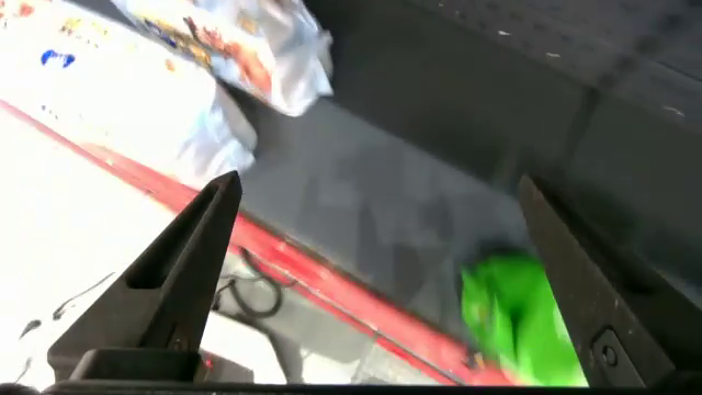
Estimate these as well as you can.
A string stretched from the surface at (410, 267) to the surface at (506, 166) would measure 13.5 centimeters.
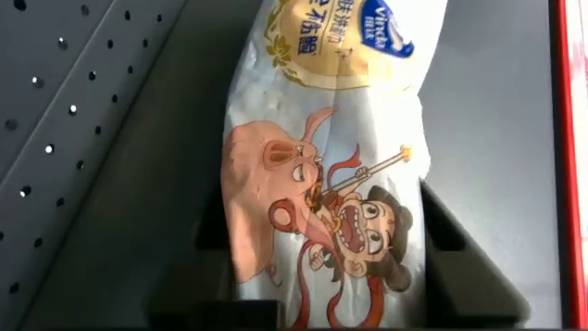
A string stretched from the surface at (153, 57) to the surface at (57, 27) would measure 6.5 centimeters.
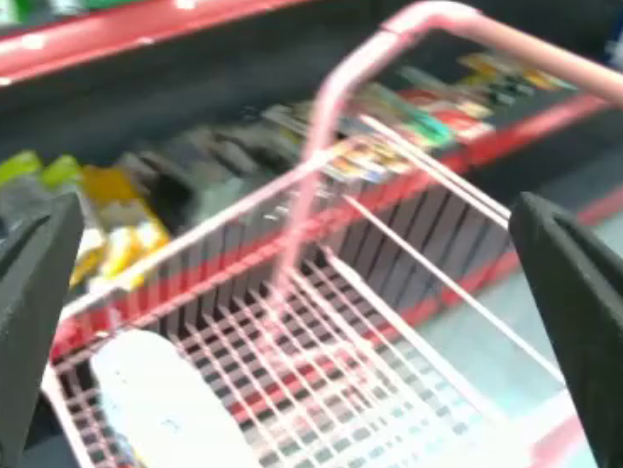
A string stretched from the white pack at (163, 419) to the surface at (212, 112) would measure 66.5 centimeters.
